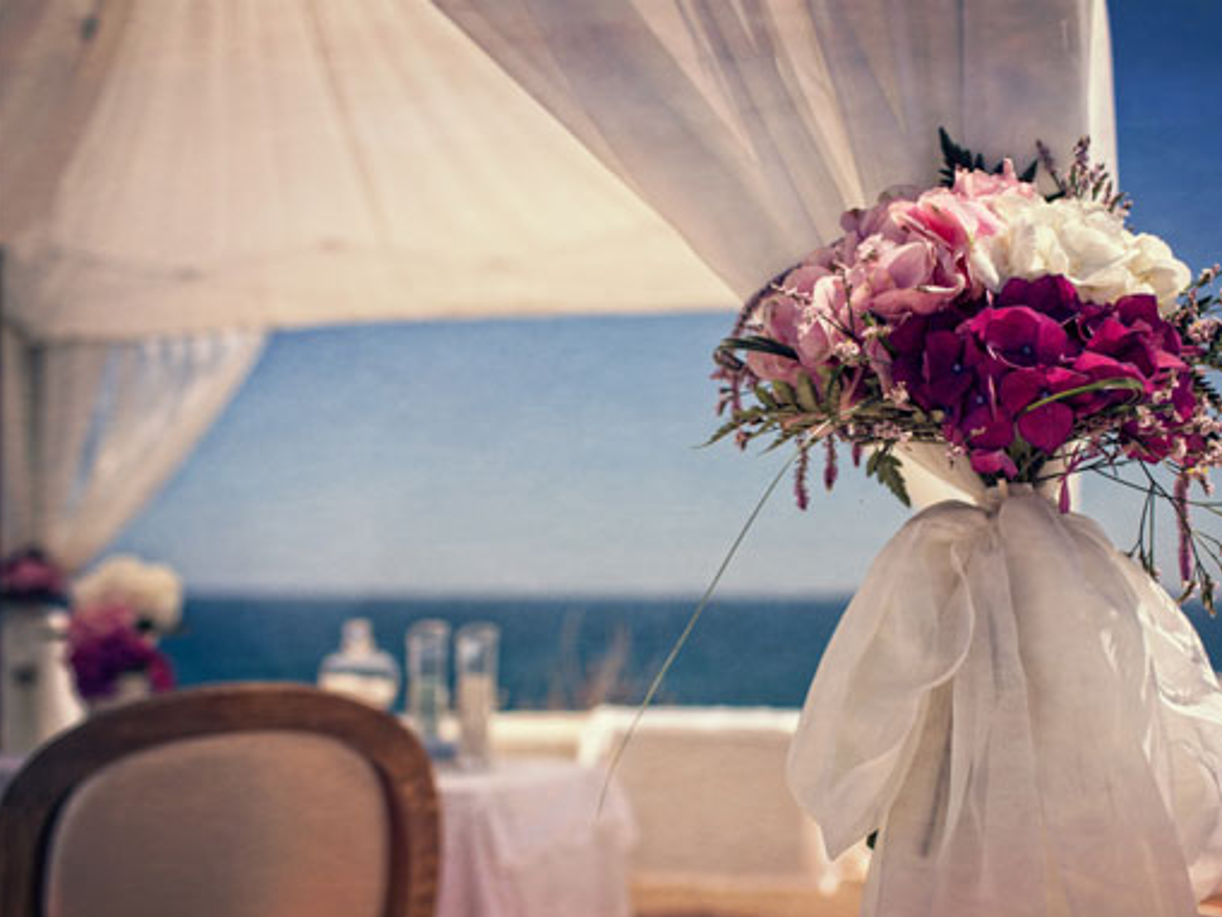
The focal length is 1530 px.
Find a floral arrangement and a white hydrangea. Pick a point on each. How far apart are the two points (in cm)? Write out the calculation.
Floral arrangement: at (1011, 349), depth ≈ 99.3 cm
White hydrangea: at (1076, 250), depth ≈ 102.7 cm
Offset in the image plane ≈ 8.5 cm
Depth offset = 102.7 - 99.3 = 3.4 cm
Straight-line distance = √(offset in the image plane² + depth offset²) = √(8.5² + 3.4²) = 9.2 cm
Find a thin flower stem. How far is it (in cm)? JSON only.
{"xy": [692, 620], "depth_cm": 119.2}
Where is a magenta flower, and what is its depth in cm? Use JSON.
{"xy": [114, 651], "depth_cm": 211.6}
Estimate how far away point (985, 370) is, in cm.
99.1
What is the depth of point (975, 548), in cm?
110.9
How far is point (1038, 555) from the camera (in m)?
1.087
